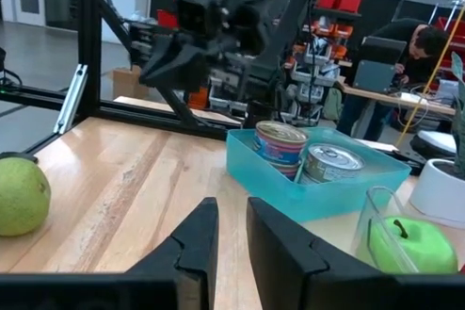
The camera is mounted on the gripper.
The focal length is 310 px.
[request] To crop this photo so the pear stays in but the green apple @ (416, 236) is cut off, which side should I trim from, right or left?
[reply] right
[request] If the pear were nudged toward the picture's centre line, which way would it travel, left or right?
[reply] right
[request] If the green apple were pushed a little toward the left edge of the frame, would it get farther from the centre?
[reply] no
